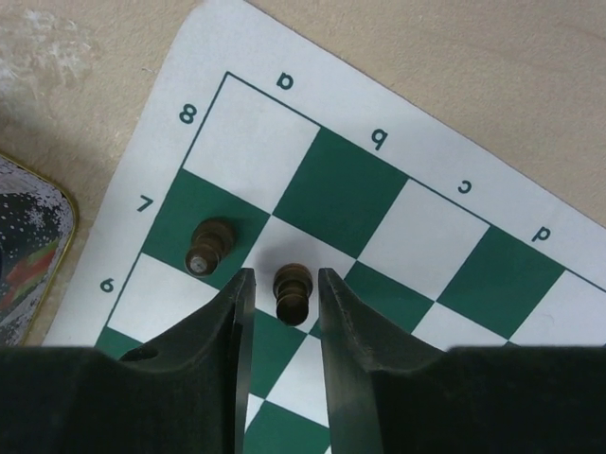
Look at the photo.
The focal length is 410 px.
Operator: Please report the distance between the lens and the surface at 504,183. Answer in cm. Digits only.
Robot: 15.3
Operator: Please report the distance between the lens and the surface at 65,297. Answer in cm. Digits only.
Robot: 16.0
Operator: Please report the distance between the lens and the surface at 293,112. Answer in cm. Digits only.
Robot: 14.3
Operator: Please report the distance between the lens and the surface at 266,224. Answer in cm. Digits only.
Robot: 15.4
Operator: Please report the distance between the lens and the surface at 129,162. Answer in cm. Digits only.
Robot: 14.6
